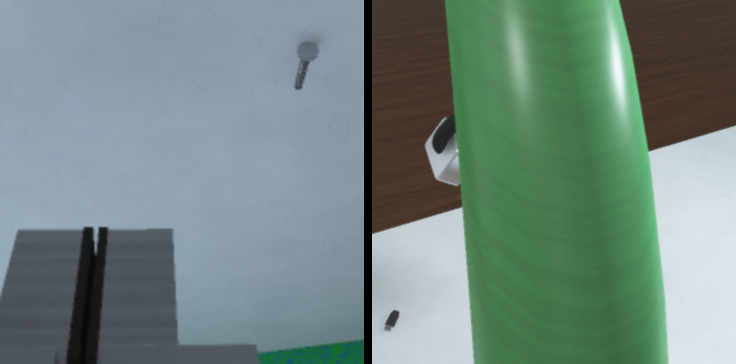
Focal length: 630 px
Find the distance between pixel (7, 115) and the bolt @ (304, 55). 18.2 centimetres
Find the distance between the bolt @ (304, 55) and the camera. 34.6 centimetres
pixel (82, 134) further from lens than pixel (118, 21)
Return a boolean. True
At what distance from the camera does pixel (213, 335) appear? 79.9 centimetres
